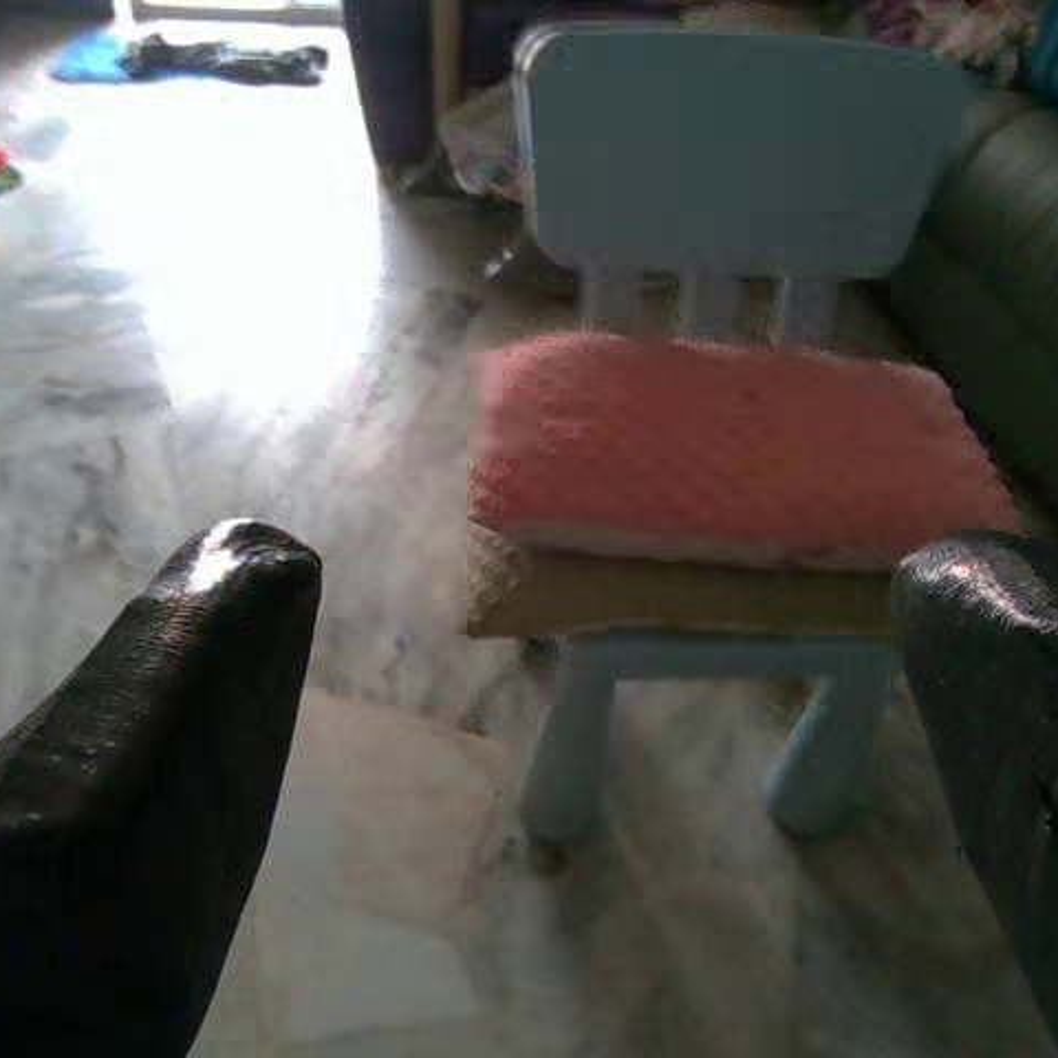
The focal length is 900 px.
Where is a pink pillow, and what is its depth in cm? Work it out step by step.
Location: (618, 446)
Opposite edges: (476, 434), (994, 473)
Apparent size = √((994 - 476)² + (473 - 434)²) = 519 px
Physical size ≈ 40.9 cm
Distance from the camera = focal length × physical size / apparent size = 900 × 40.9 / 519 = 70.9 cm
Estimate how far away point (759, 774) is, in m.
0.97
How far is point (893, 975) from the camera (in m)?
0.84
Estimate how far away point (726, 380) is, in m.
0.74
